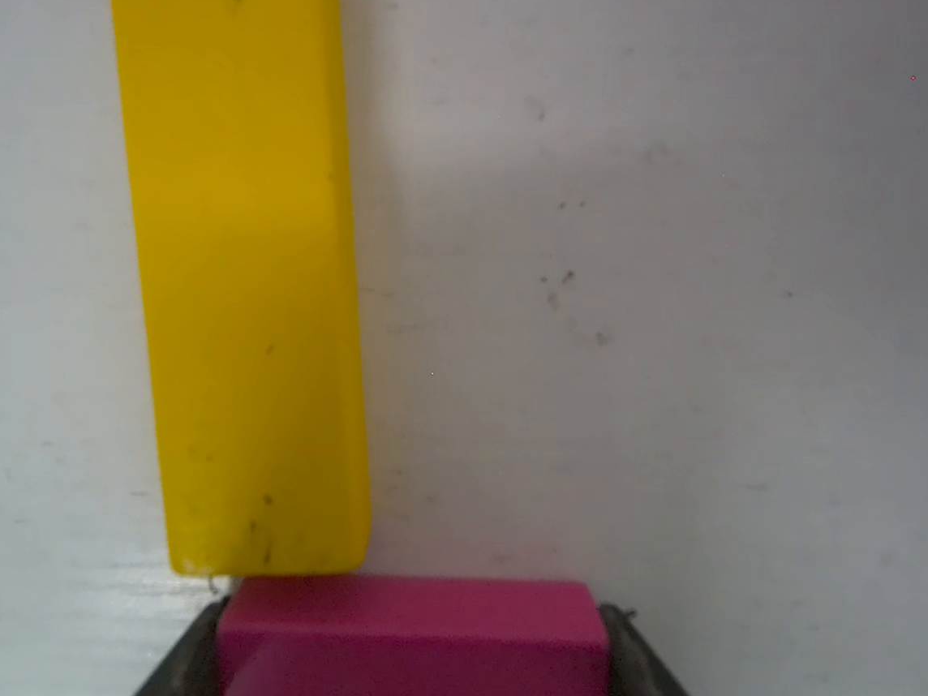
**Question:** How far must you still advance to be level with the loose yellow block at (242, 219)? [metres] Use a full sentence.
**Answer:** The gripper's remaining advance to be level with the loose yellow block at (242, 219) is 0.012 m.

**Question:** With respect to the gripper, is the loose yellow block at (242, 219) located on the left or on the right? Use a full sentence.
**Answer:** Relative to the gripper, the loose yellow block at (242, 219) is on the left.

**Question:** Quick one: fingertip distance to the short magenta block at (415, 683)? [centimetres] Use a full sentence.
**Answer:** From the end effector fingertips to the short magenta block at (415, 683) it is 1.7 cm.

